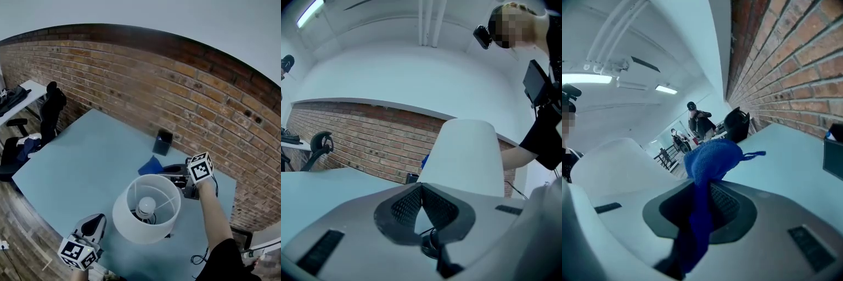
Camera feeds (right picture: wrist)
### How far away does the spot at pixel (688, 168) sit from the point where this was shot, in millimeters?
Measured from the camera, the spot at pixel (688, 168) is 113 mm away.

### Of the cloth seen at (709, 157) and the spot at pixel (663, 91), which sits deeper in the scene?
When the cloth seen at (709, 157) and the spot at pixel (663, 91) are compared by camera distance, the farther is the spot at pixel (663, 91).

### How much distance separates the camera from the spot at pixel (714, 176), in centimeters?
Seen from the camera, the spot at pixel (714, 176) lies at a depth of 10.6 cm.

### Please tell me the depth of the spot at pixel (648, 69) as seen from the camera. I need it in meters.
The camera sees the spot at pixel (648, 69) at a depth of 1.560 m.

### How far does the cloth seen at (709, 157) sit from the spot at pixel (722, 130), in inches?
Measured in 3D, the distance from the spot at pixel (722, 130) to the cloth seen at (709, 157) is 61.0 in.

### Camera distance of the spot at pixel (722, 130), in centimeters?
Looking through the camera, the spot at pixel (722, 130) is about 159.4 cm away.

